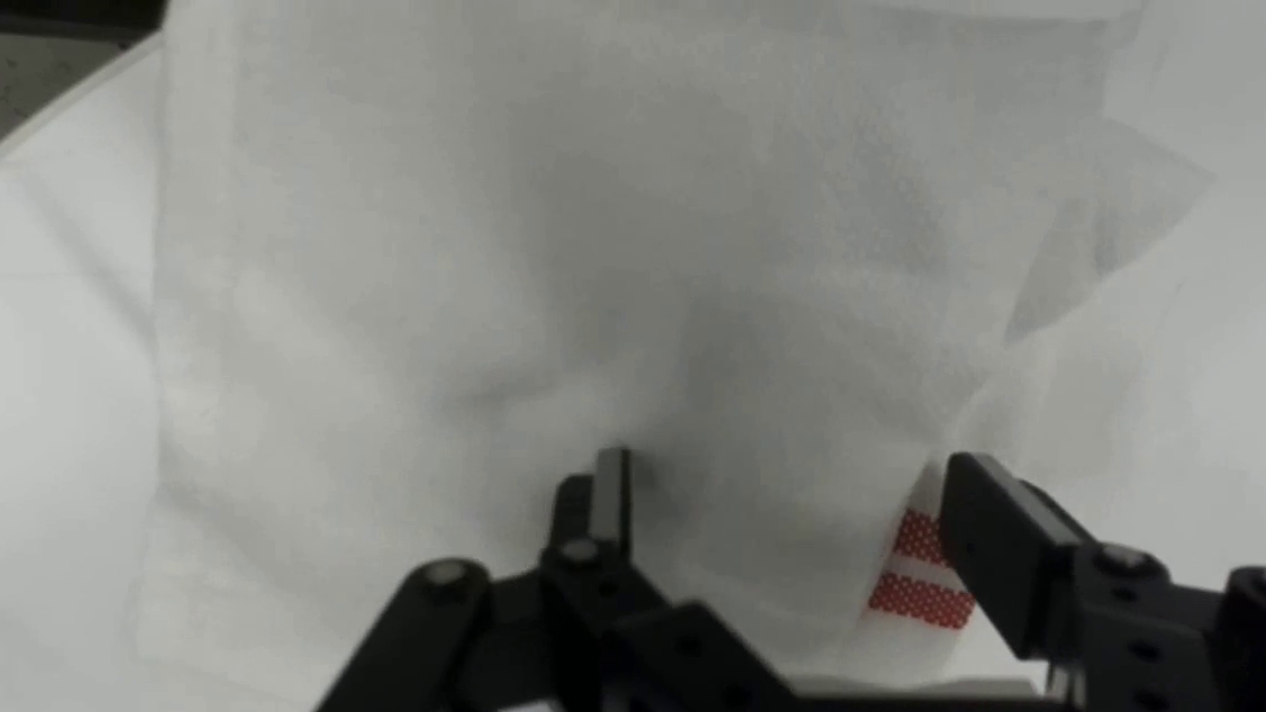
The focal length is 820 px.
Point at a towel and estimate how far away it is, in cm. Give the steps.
Location: (721, 234)
Endpoints: (158, 354), (1138, 354)
Apparent size = 1138 - 158 = 980 px
Actual size ~ 20.6 cm
Distance from the camera = focal length * actual size / apparent size = 820 * 20.6 / 980 = 17.2 cm
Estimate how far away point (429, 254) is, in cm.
16.5
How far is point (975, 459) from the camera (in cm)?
16.3
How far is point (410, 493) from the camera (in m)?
0.19
